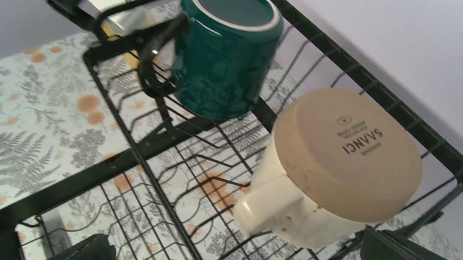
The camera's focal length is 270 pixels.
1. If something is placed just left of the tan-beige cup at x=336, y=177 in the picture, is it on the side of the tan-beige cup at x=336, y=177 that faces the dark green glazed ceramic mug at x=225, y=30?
yes
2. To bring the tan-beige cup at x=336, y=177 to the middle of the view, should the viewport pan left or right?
right
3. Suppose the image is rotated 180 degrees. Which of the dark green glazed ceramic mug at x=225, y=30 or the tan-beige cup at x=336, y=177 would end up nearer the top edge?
the tan-beige cup
